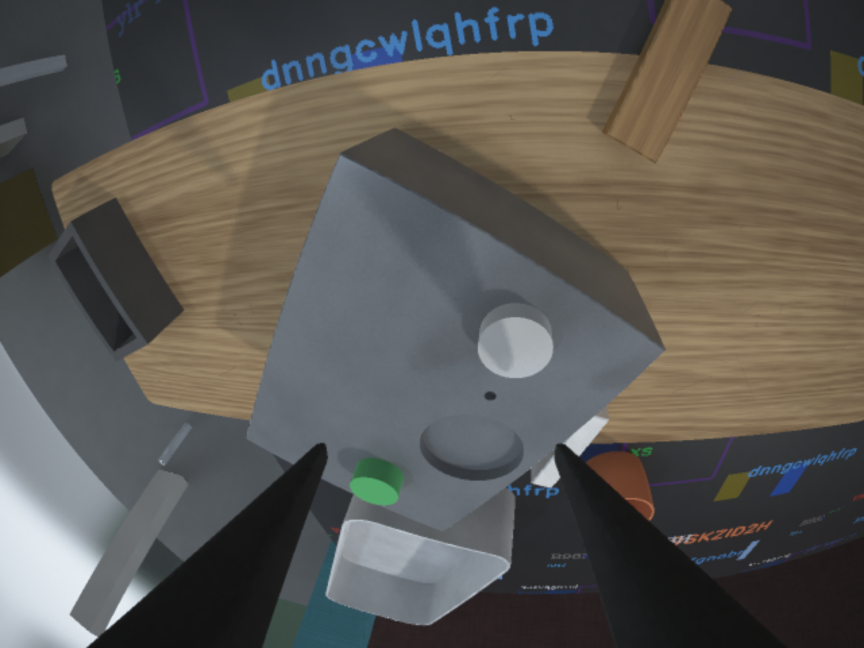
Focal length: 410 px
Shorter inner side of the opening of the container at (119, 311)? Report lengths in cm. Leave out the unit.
4.2
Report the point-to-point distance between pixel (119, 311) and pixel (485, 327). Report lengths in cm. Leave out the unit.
22.0
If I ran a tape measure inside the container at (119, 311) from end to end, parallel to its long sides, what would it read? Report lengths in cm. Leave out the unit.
7.7
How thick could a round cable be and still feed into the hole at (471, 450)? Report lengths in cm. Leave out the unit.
4.5
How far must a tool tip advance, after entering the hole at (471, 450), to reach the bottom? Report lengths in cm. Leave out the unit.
0.6
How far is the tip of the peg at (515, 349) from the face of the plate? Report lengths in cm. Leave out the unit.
0.8
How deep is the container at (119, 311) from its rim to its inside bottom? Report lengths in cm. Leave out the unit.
3.3
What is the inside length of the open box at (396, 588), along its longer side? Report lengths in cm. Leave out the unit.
24.2
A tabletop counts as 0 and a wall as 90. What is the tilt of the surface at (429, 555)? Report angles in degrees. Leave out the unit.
0
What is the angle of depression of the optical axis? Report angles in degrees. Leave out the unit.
55
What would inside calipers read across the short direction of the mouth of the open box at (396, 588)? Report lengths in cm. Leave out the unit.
11.5
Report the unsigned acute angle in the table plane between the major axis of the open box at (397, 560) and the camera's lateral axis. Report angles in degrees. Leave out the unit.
74
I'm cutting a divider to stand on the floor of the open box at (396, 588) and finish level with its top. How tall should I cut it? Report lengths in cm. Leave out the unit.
5.5
